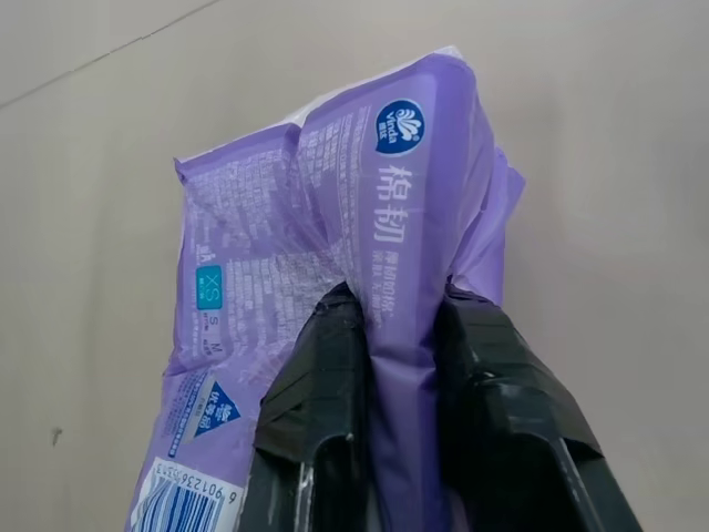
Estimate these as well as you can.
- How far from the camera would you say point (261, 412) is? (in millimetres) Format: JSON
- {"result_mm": 61}
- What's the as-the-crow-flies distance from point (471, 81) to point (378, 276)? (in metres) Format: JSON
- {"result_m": 0.042}
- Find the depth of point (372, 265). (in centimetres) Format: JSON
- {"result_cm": 7.7}
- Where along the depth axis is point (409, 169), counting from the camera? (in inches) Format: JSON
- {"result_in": 3.1}
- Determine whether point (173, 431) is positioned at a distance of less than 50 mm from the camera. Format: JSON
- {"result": false}
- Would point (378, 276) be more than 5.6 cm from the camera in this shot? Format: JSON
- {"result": true}
